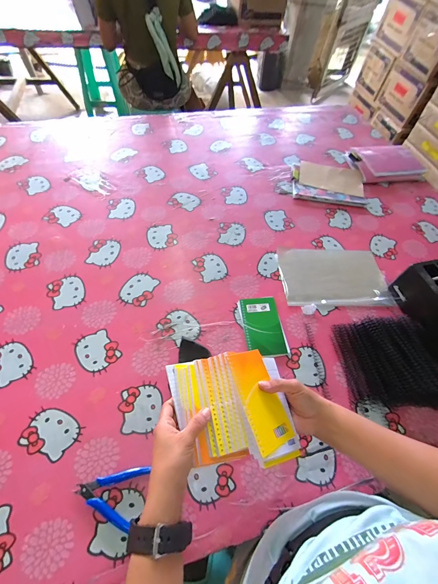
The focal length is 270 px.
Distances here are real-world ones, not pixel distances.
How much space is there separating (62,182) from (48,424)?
0.642 meters

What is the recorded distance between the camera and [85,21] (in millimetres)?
1390

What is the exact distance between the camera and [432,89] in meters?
1.714

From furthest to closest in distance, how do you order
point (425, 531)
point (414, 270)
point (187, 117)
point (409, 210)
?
point (187, 117)
point (409, 210)
point (414, 270)
point (425, 531)

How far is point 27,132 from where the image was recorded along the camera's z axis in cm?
88.2

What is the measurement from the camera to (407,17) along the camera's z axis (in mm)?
1784

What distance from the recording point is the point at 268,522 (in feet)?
1.329

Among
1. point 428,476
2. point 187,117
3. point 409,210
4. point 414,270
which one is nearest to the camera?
point 428,476

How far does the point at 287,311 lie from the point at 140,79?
1456mm

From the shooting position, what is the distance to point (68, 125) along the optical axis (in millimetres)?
921

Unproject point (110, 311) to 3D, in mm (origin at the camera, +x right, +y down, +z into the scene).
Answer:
(-229, 42, 563)

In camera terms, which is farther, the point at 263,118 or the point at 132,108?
the point at 132,108

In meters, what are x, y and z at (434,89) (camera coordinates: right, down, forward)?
(1.377, -1.296, 1.712)

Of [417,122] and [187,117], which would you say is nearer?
[187,117]

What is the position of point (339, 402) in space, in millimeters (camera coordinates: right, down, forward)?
(224, 204, 495)

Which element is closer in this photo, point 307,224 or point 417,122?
point 307,224

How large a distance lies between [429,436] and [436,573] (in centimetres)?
37.3

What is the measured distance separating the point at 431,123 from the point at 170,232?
2.016 meters

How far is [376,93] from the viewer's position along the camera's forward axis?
2.118m

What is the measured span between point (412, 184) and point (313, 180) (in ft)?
1.043

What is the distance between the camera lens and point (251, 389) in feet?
1.220

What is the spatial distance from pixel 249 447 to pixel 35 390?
39.0 centimetres

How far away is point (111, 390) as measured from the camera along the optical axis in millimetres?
486
